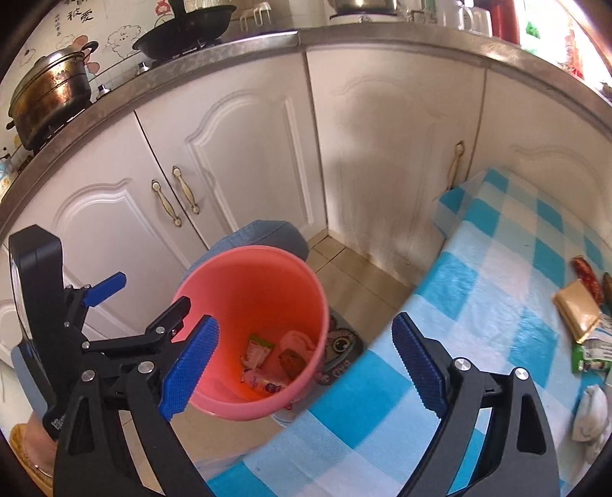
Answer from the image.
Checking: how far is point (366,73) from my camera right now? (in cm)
around 36.8 centimeters
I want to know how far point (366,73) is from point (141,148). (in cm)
around 47.1 centimeters
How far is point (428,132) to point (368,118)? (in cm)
around 14.7 centimeters
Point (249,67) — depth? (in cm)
around 37.6 centimeters
